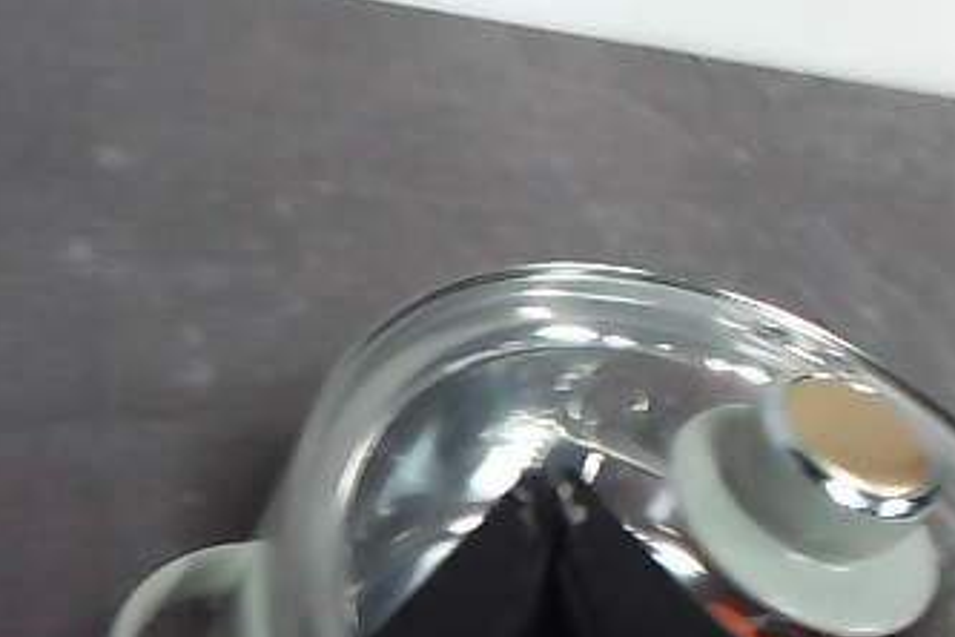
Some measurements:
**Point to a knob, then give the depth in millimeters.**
(830, 474), 287 millimetres

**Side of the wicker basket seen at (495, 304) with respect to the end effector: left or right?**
I'd need a view that shows the wicker basket, and this one doesn't.

